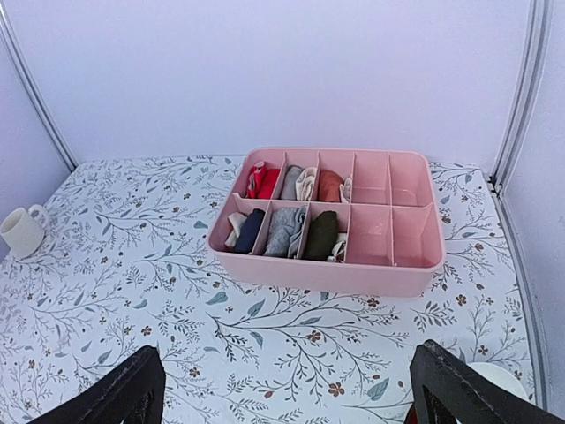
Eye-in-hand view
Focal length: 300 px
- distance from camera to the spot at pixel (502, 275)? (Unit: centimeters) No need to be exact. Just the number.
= 36
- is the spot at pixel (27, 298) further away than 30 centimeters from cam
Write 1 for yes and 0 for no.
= 1
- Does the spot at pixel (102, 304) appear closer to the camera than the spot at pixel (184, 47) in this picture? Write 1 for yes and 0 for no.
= 1
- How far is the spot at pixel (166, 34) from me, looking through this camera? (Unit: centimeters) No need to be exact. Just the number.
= 49
